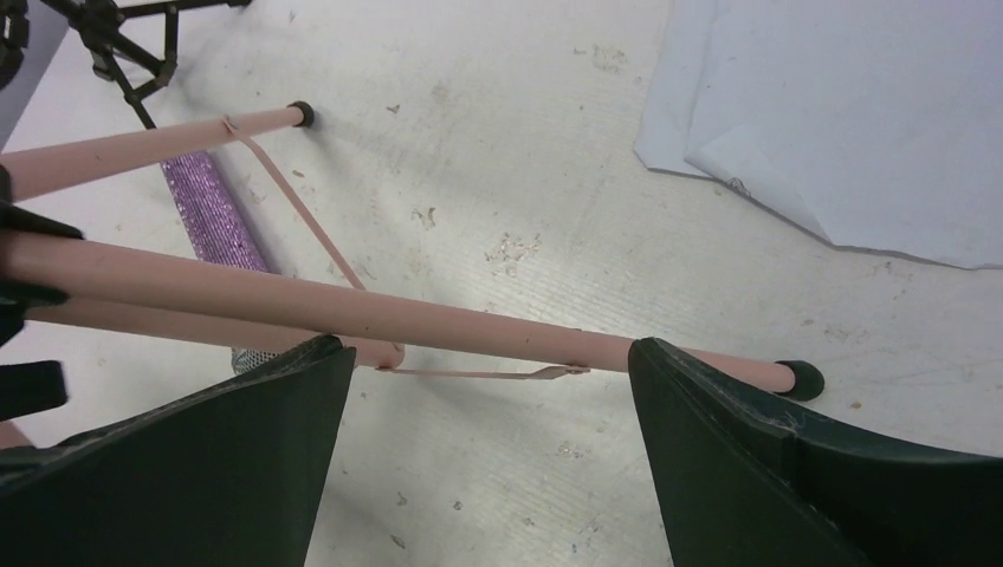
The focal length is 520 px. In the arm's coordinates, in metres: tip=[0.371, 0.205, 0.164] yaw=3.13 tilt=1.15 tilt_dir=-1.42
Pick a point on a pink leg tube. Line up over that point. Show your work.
Pink leg tube: pixel (102, 272)
Where the gripper would land: (499, 349)
Error right in the image ≈ -0.065 m
Error up in the image ≈ 0.010 m
Image right, in the arm's axes = (cos(yaw), sin(yaw)) = (cos(3.13), sin(3.13)) = (-1.000, 0.012)
Image up, in the arm's axes = (-sin(yaw), cos(yaw)) = (-0.012, -1.000)
Move = error right × image right + error up × image up = -0.065 × (-1.000, 0.012) + 0.010 × (-0.012, -1.000) = (0.065, -0.011) m
Target = tip + move = (0.371, 0.205) + (0.065, -0.011) = (0.436, 0.194) m
Distance to move = √(0.065² + (-0.011)²) = 0.066 m
Lined up already (within 0.02 m)? 0.066 ≥ 0.02, so no
